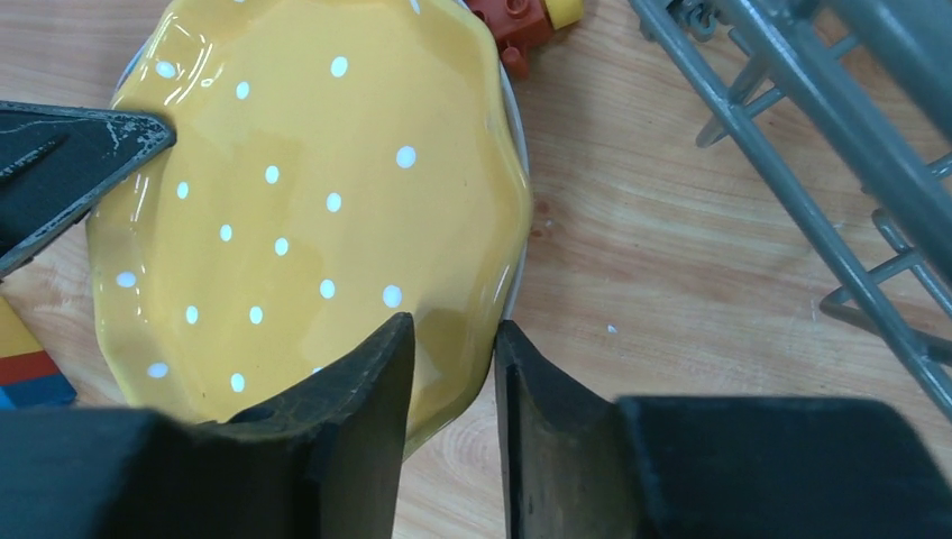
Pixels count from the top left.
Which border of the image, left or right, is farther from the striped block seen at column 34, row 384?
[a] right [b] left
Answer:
[a] right
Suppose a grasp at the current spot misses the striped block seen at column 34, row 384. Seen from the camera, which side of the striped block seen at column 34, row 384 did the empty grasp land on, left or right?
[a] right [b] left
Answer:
[a] right
